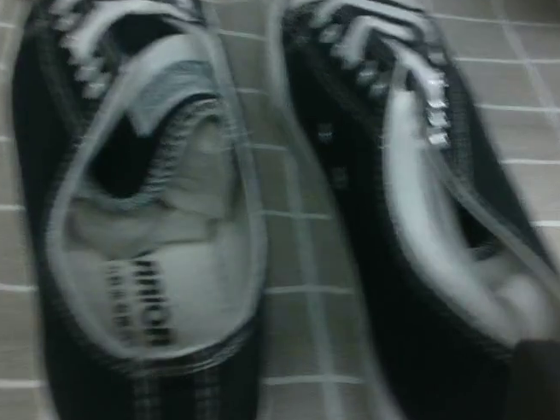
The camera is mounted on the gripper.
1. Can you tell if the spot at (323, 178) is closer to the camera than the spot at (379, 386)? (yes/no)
No
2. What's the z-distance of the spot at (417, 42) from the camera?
I'd estimate 318 mm.
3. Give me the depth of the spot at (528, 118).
The spot at (528, 118) sits about 425 mm away.
